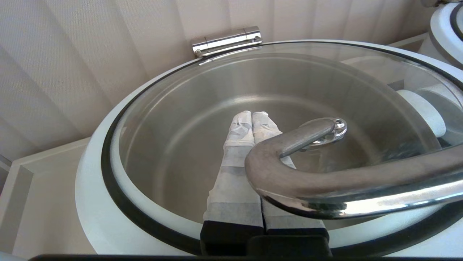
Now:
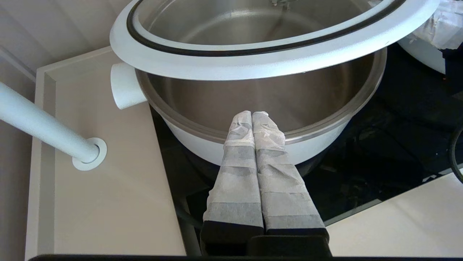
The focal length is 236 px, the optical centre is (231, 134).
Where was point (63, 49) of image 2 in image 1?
[47, 137]
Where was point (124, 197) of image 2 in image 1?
out of view
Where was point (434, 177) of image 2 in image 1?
out of view
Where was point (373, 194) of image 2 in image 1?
out of view
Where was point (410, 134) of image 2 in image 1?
out of view
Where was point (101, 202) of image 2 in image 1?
out of view
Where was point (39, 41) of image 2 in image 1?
[21, 131]
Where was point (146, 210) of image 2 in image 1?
out of view
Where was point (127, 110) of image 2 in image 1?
hidden
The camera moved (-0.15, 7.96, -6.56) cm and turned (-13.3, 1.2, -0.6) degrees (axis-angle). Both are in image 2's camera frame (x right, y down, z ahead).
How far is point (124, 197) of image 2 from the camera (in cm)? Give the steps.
In image 1: out of view, so can't triangulate
Estimated depth ≈ 33.9 cm
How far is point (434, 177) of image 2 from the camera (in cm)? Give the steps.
In image 1: out of view, so can't triangulate
Estimated depth ≈ 31.9 cm
